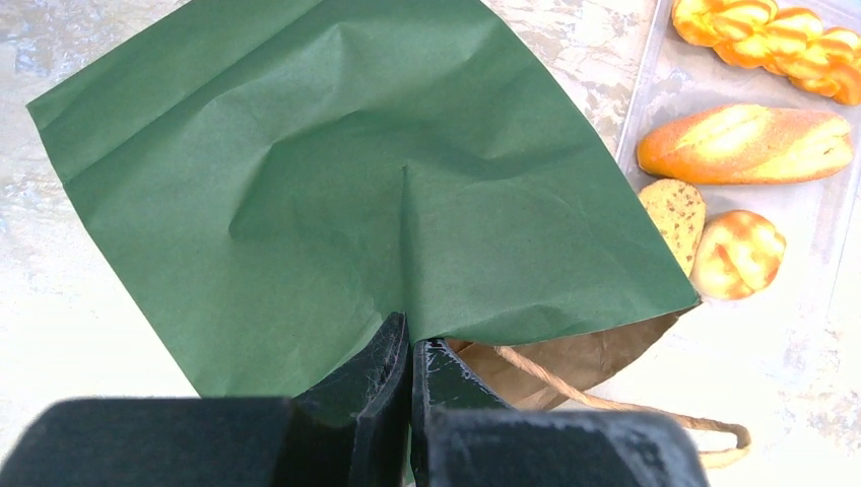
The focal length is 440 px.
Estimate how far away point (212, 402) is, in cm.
3.4
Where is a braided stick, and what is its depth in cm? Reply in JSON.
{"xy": [772, 30], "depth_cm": 38.4}
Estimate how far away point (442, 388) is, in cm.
8.4
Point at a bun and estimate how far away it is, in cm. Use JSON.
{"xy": [739, 254], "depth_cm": 35.8}
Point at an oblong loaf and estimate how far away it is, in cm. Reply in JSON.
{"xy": [747, 145], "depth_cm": 35.1}
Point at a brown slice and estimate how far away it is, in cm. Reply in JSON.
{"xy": [677, 208], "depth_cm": 37.0}
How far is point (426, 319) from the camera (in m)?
0.13
